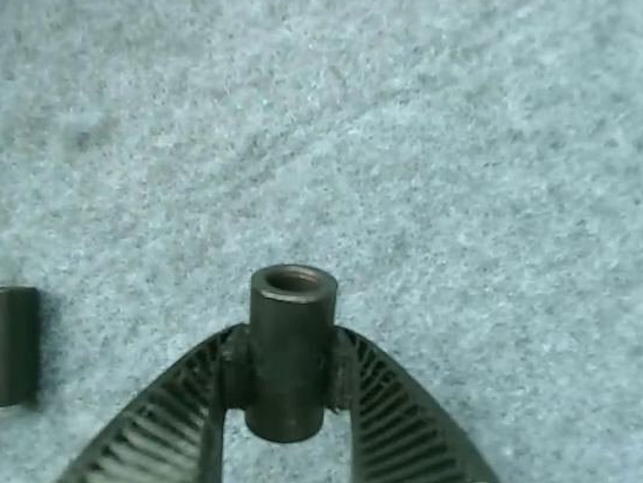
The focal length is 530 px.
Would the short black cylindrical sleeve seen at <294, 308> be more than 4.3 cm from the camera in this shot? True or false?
true
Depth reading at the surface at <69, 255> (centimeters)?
around 16.8 cm
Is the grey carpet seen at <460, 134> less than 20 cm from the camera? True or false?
true
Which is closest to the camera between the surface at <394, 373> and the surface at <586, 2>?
the surface at <394, 373>
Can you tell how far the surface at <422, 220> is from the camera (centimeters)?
around 15.5 cm
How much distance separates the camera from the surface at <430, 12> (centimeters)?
around 15.7 cm
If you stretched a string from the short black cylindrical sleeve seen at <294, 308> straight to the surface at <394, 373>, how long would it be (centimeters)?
around 2.5 cm
